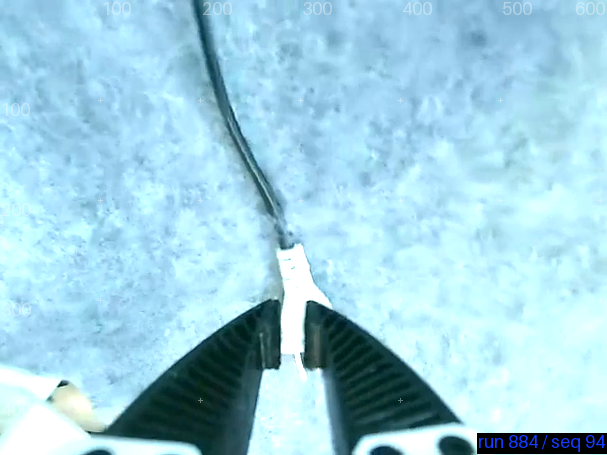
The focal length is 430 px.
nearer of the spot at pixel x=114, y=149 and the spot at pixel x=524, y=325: The spot at pixel x=114, y=149
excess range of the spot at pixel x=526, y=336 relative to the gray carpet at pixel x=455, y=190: 1 inch
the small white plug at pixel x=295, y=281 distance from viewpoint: 6 inches
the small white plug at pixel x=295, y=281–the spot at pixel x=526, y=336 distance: 4 inches
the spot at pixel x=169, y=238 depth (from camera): 6 inches
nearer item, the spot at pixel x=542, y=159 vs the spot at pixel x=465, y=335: The spot at pixel x=542, y=159
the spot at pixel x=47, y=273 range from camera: 6 inches
